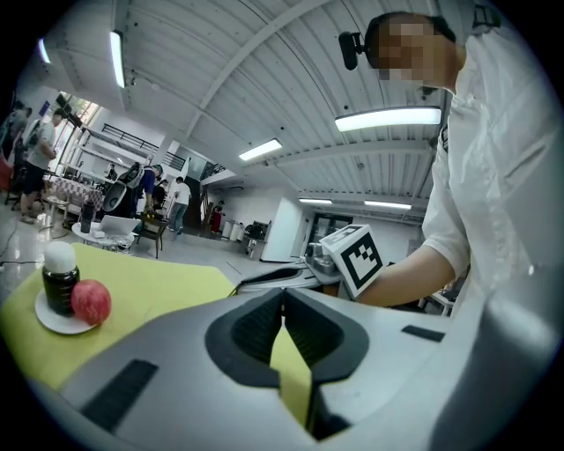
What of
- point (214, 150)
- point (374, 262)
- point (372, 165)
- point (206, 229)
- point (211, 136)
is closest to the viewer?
point (374, 262)

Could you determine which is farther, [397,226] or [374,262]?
[397,226]

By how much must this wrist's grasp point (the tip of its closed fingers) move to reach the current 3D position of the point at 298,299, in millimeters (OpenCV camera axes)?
(3, 1, -22)

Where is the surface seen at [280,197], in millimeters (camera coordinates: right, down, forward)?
(-67, -810, 3983)

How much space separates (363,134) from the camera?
61.30 inches

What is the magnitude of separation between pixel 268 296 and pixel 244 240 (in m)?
4.315

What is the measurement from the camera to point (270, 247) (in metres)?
3.955

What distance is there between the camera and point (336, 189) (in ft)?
11.532

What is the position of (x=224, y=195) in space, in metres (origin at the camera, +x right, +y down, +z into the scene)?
(-2.425, -1.178, 5.185)

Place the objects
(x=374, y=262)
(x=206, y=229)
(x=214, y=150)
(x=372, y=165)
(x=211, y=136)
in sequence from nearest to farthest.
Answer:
1. (x=374, y=262)
2. (x=372, y=165)
3. (x=211, y=136)
4. (x=214, y=150)
5. (x=206, y=229)

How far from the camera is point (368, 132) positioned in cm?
148.4

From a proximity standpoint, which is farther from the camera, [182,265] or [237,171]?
[237,171]

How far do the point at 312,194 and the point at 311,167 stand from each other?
4.263ft

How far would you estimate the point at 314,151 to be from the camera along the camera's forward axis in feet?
7.423

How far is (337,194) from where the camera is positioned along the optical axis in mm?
3598

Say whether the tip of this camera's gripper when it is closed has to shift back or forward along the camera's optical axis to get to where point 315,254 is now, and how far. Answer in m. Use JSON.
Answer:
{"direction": "forward", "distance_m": 0.085}

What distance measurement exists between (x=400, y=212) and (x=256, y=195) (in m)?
4.588

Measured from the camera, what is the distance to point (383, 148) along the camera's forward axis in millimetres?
1494

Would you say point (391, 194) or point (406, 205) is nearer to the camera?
point (406, 205)

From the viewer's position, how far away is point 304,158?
7.843 ft

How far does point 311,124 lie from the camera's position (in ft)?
5.613

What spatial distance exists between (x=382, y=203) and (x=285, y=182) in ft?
8.850

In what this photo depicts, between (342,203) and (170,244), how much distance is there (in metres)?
4.760

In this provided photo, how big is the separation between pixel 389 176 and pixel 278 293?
316.7 cm

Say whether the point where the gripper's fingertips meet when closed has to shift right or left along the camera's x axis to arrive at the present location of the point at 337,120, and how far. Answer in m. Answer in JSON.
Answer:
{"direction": "right", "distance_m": 0.592}

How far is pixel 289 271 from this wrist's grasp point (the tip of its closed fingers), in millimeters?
94

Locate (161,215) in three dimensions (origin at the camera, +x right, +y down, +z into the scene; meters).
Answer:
(-2.146, -0.159, 1.878)
